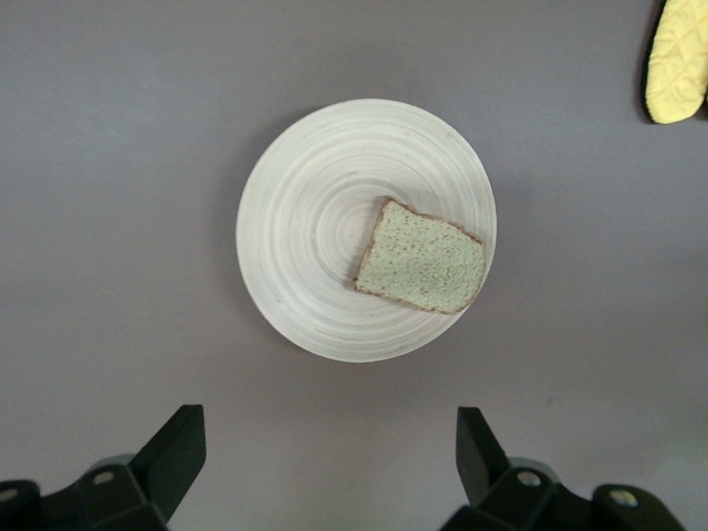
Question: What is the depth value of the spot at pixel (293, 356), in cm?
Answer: ~55.2 centimeters

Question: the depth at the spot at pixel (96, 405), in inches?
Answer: ~20.0 inches

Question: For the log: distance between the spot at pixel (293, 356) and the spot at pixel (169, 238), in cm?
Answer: ~20.8 centimeters

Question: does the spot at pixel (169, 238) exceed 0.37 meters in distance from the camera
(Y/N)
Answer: Y

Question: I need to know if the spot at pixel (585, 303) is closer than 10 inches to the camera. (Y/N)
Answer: N

